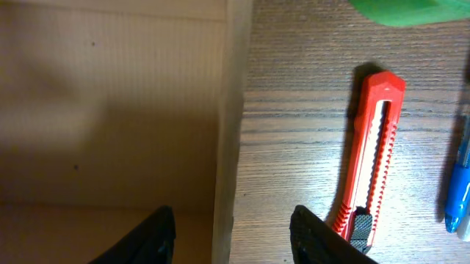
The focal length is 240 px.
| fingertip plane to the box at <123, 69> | 7.6 cm |
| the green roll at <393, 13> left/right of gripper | right |
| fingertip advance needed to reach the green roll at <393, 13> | 7.8 cm |
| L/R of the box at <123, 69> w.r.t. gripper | left |
